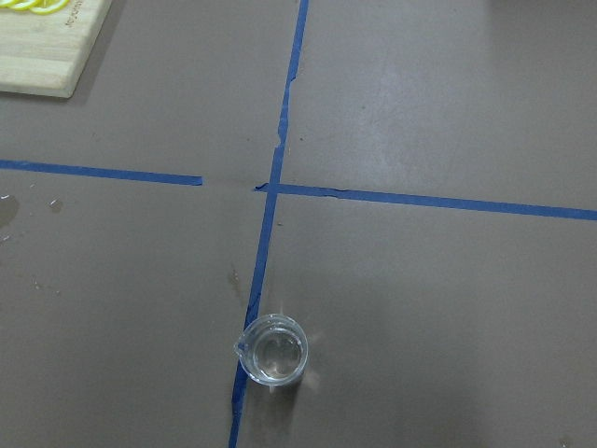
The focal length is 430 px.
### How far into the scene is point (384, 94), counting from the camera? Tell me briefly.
Its depth is about 456 millimetres.

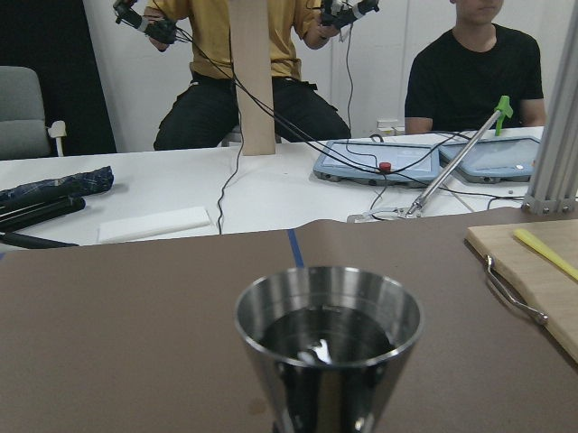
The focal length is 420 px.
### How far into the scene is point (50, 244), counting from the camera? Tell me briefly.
Its depth is about 735 millimetres.

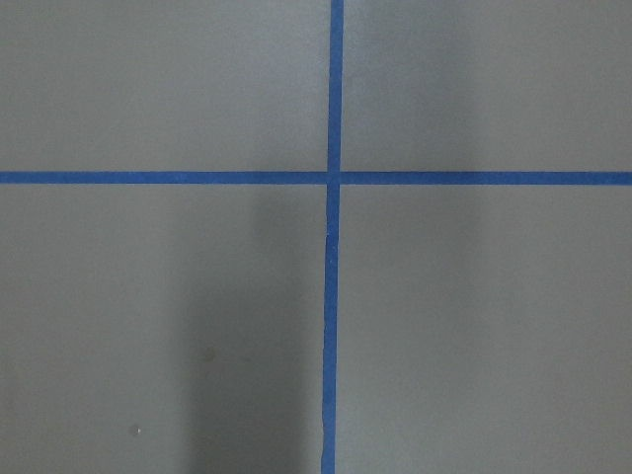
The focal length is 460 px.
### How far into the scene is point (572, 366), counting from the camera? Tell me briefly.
Its depth is about 327 millimetres.

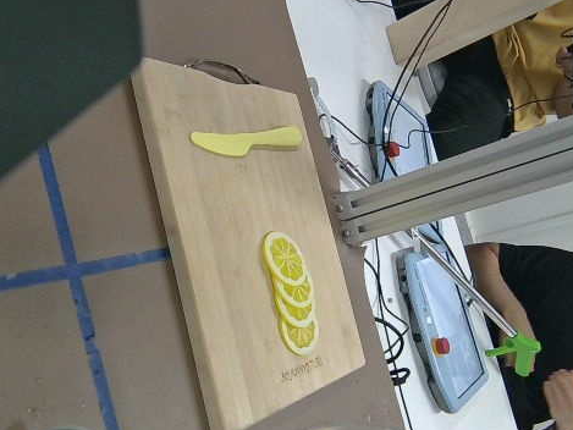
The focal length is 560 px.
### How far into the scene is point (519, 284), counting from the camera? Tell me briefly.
Its depth is about 1446 millimetres.

